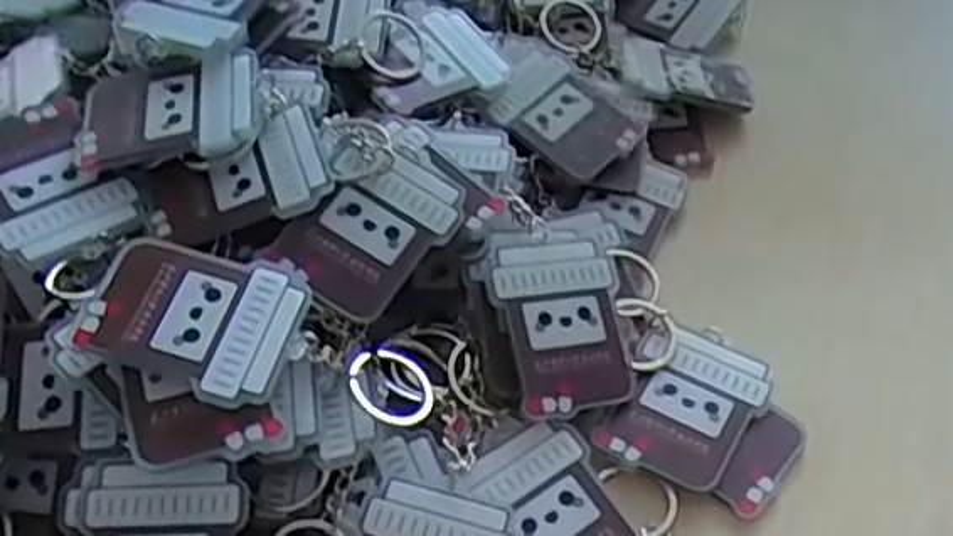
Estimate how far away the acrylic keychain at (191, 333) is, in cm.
26.7
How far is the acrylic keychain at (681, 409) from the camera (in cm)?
30.2
